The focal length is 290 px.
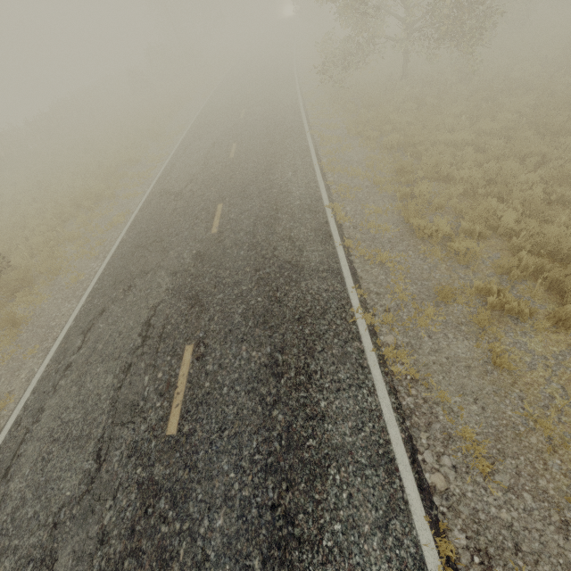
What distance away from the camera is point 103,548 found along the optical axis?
395cm

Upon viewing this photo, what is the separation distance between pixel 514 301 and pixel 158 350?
7256mm

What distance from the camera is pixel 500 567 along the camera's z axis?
3.36 meters

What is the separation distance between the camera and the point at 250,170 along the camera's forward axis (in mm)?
11664

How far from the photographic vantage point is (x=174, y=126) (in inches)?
776

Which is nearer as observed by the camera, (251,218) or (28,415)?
(28,415)

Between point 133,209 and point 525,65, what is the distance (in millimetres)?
19647

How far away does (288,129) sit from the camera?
566 inches

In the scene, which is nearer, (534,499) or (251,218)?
(534,499)

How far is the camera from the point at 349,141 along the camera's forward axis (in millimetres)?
12578

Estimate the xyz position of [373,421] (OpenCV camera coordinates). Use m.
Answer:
(1.39, 2.15, 4.52)

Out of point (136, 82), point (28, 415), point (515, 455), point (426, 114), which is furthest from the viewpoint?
point (136, 82)

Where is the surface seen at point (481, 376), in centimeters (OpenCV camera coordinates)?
(333, 156, 486)

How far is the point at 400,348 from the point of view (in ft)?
17.9

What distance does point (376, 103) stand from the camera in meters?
15.6

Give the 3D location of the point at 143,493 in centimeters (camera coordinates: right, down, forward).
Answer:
(-215, 314, 431)

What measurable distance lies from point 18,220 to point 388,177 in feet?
52.6

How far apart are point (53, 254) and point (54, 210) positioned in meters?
3.42

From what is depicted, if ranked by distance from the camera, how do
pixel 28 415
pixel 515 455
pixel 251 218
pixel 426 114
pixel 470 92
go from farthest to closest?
pixel 470 92, pixel 426 114, pixel 251 218, pixel 28 415, pixel 515 455

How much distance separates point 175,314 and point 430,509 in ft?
19.4

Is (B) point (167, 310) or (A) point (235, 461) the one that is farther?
(B) point (167, 310)
